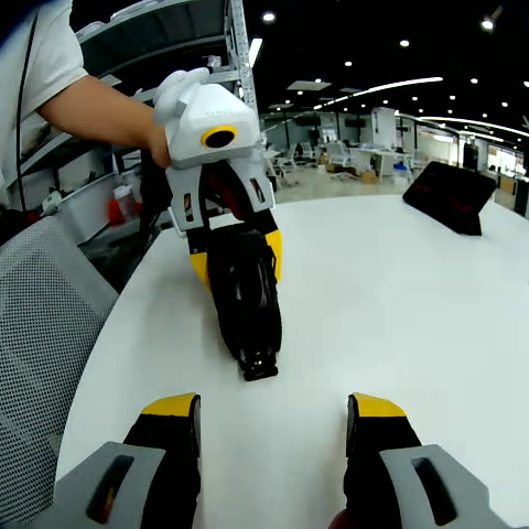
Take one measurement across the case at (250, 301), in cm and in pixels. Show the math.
Physical span ≈ 4.6 cm
Endpoints: (215, 305), (276, 299)
Apparent span = sqrt((276 - 215)^2 + (305 - 299)^2) = 61 px
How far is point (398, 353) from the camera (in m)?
0.155
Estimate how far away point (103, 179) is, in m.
0.928
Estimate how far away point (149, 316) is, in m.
0.236
